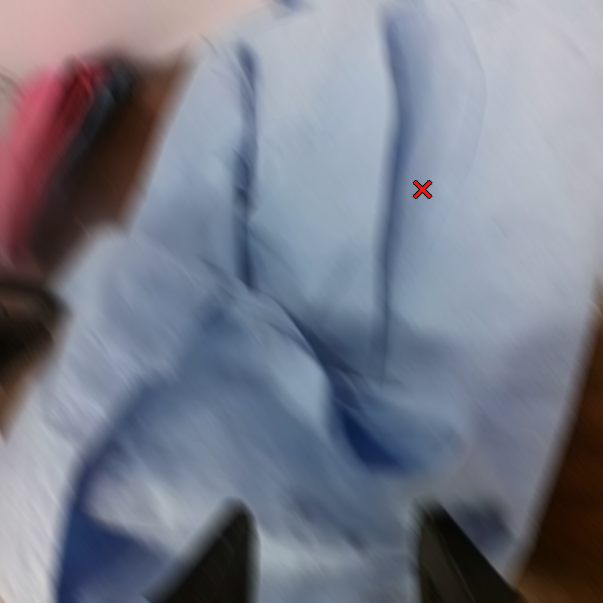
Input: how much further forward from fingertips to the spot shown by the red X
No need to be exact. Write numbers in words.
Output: three inches
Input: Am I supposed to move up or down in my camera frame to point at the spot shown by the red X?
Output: up
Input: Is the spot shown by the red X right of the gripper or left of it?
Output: right
